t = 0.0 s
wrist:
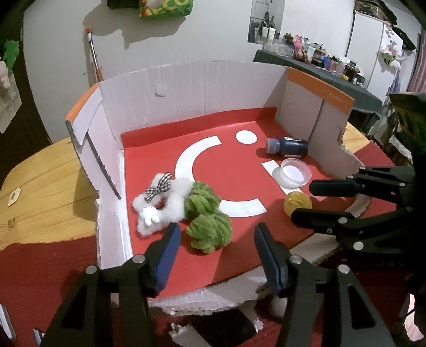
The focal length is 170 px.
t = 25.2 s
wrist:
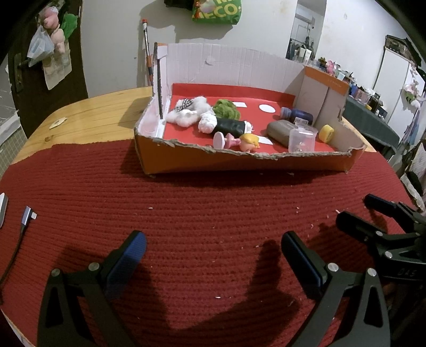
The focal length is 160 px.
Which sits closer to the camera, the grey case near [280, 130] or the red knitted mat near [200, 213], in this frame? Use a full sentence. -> Between the red knitted mat near [200, 213] and the grey case near [280, 130], the nearer to the camera turns out to be the red knitted mat.
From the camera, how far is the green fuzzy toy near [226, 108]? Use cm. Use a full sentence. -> The camera sees the green fuzzy toy near [226, 108] at a depth of 19.6 cm.
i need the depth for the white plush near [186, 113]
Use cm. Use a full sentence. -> From the lens, the white plush near [186, 113] is about 18.0 cm away.
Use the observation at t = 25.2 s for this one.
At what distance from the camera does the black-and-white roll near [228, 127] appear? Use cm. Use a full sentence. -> From the lens, the black-and-white roll near [228, 127] is about 17.0 cm away.
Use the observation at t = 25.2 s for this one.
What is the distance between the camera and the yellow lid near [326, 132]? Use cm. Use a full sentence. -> From the lens, the yellow lid near [326, 132] is about 19.9 cm away.
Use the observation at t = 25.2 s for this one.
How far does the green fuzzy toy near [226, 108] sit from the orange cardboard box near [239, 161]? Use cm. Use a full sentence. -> The real-world distance between the orange cardboard box near [239, 161] and the green fuzzy toy near [226, 108] is approximately 11.5 cm.
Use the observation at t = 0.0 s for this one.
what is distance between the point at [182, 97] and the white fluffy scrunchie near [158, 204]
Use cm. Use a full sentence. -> distance from the point at [182, 97] to the white fluffy scrunchie near [158, 204] is roughly 14.4 cm
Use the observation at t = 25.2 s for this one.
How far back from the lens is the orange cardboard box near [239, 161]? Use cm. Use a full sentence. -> The orange cardboard box near [239, 161] has a depth from the camera of 11.7 cm.
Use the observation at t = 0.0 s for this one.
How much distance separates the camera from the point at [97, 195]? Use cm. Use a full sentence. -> The depth of the point at [97, 195] is 17.9 cm.
